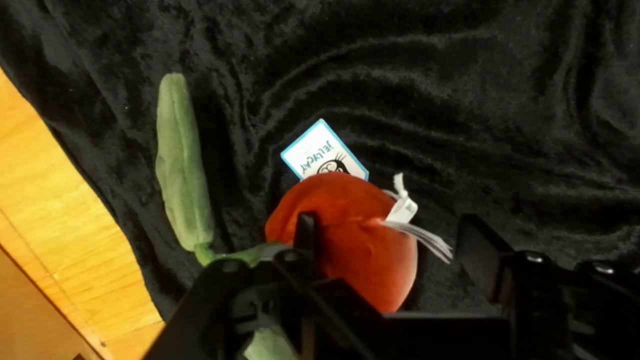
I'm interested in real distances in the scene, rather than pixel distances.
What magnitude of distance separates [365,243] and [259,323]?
0.053 metres

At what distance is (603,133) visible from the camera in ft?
0.578

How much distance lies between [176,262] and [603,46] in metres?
0.253

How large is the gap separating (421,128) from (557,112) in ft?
0.210

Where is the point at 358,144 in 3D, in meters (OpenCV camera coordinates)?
(0.019, -0.020, 0.194)

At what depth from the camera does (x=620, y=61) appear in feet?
0.547

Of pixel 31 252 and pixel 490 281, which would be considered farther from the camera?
pixel 31 252

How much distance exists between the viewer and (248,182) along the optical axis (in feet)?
0.687

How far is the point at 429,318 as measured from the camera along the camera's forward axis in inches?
3.80

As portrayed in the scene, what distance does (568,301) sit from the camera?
0.098m

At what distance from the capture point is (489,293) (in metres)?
0.137

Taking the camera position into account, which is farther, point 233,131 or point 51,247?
point 51,247

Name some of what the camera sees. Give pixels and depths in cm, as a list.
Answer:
- printed card tag [320, 150]: 19.6 cm
- red plush toy [370, 260]: 14.6 cm

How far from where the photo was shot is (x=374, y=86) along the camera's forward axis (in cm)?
18.4

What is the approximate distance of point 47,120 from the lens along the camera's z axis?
0.211 meters

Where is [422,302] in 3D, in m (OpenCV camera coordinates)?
(0.061, 0.072, 0.220)

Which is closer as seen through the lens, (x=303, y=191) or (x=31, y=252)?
(x=303, y=191)

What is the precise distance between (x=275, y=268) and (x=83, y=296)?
0.214m
